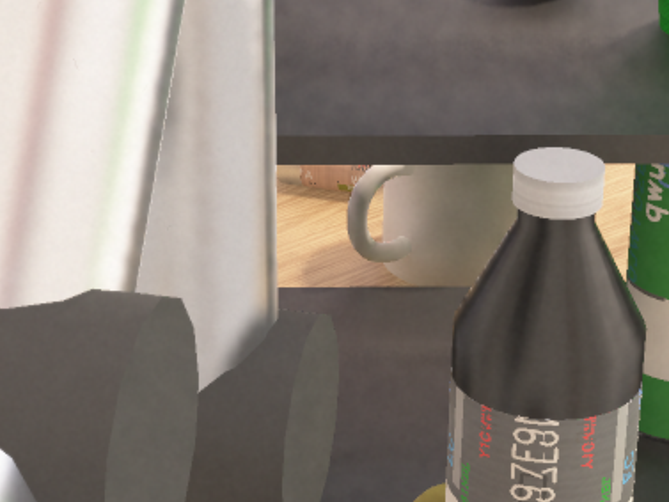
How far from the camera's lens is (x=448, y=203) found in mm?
1088

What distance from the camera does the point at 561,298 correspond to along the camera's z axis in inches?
29.58

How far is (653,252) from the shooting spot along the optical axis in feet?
3.015

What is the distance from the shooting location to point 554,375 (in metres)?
0.751

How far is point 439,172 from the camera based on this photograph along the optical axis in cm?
108.3

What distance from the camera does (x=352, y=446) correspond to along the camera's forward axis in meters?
0.949

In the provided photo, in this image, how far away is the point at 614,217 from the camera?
1.190 meters

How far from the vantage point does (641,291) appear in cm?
93.1
